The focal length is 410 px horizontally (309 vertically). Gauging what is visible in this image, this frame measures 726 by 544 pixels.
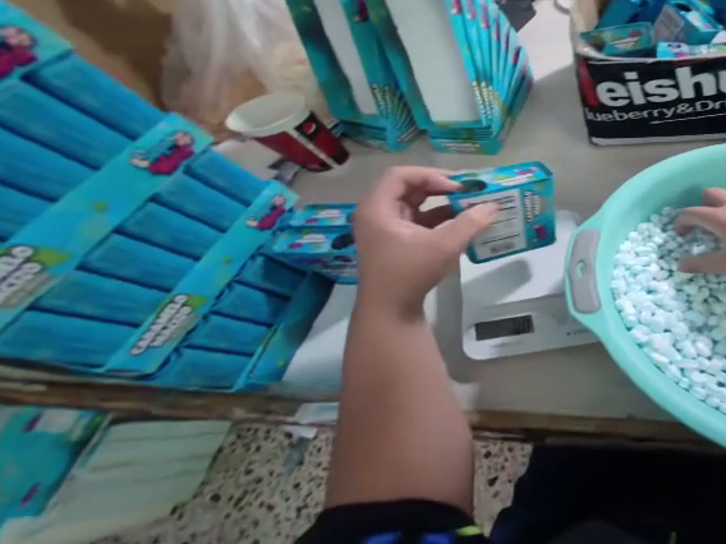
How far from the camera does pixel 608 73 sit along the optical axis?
0.301 metres

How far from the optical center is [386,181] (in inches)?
11.09

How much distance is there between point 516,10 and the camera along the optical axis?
627 millimetres

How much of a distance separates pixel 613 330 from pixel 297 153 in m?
0.509

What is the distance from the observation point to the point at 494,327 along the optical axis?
37.9 centimetres

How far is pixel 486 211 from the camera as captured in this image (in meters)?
0.273

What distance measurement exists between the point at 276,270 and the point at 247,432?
1146 millimetres

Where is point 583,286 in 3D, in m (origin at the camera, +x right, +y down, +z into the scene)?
(0.139, 0.020, 0.259)

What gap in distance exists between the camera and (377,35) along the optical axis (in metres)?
0.457

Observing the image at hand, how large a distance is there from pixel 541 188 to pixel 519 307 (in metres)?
0.160

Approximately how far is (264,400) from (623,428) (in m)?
0.331

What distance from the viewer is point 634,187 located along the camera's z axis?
266mm

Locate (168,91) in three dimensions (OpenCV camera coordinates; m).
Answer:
(-0.286, -0.380, 0.804)

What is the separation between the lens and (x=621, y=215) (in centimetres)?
27.2

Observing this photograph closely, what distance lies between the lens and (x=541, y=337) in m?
0.347

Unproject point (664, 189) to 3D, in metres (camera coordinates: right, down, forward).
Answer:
(0.232, -0.084, 0.274)
